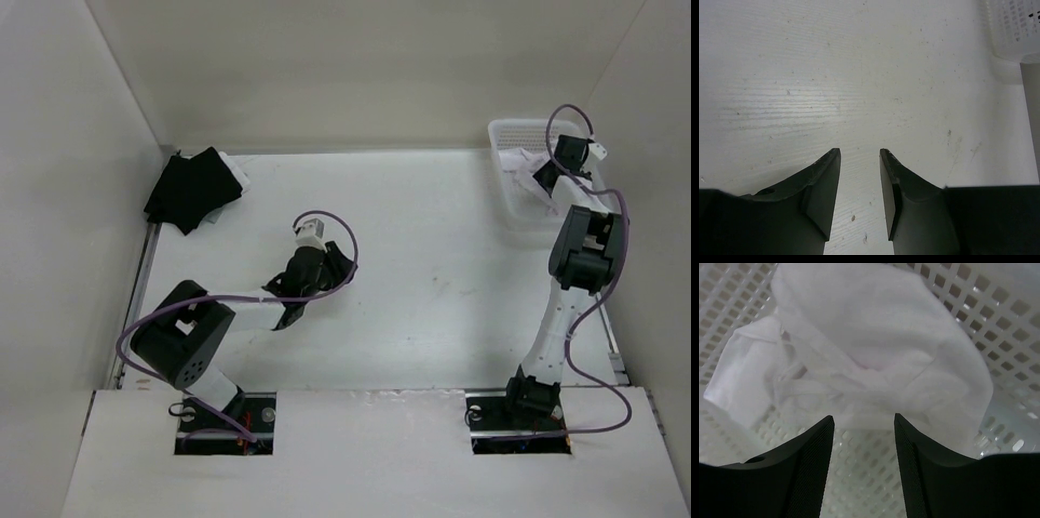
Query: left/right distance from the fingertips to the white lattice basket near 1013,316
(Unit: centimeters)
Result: right by 7.4
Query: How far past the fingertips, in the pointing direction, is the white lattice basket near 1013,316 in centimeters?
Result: 1.0
